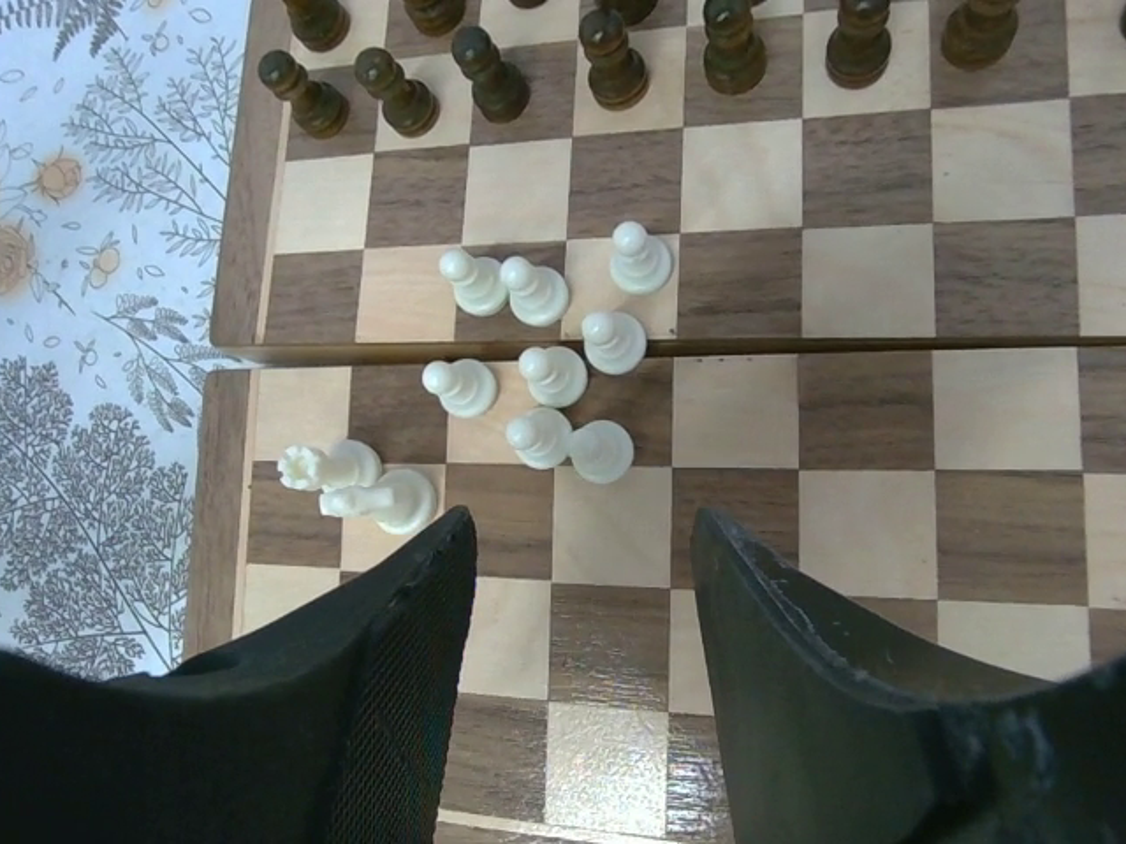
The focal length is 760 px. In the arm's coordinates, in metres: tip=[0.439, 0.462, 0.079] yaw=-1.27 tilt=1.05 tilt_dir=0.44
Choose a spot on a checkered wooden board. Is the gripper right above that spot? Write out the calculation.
Checkered wooden board: at (952, 203)
Going straight down, the gripper lands at: (630, 530)
Error right in the image: about 0.080 m
Error up in the image: about 0.077 m
Image right, in the arm's axes = (cos(yaw), sin(yaw)) = (cos(-1.27), sin(-1.27)) = (0.296, -0.955)
Image up, in the arm's axes = (-sin(yaw), cos(yaw)) = (0.955, 0.296)
Move = error right * image right + error up * image up = 0.080 * (0.296, -0.955) + 0.077 * (0.955, 0.296) = (0.097, -0.054) m
New position = tip + move = (0.439, 0.462) + (0.097, -0.054) = (0.536, 0.408) m
Length of the move = sqrt(0.097^2 + (-0.054)^2) = 0.111 m
Lined up (within 0.02 m)? 0.111 >= 0.02, so no
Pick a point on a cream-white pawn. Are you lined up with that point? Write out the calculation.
Cream-white pawn: at (460, 382)
Going straight down, the gripper lands at: (630, 530)
Error right in the image: about -0.039 m
Error up in the image: about 0.036 m
Image right, in the arm's axes = (cos(yaw), sin(yaw)) = (cos(-1.27), sin(-1.27)) = (0.296, -0.955)
Image up, in the arm's axes = (-sin(yaw), cos(yaw)) = (0.955, 0.296)
Move = error right * image right + error up * image up = -0.039 * (0.296, -0.955) + 0.036 * (0.955, 0.296) = (0.023, 0.048) m
New position = tip + move = (0.439, 0.462) + (0.023, 0.048) = (0.462, 0.510) m
Length of the move = sqrt(0.023^2 + 0.048^2) = 0.053 m
Lined up (within 0.02 m)? 0.053 >= 0.02, so no
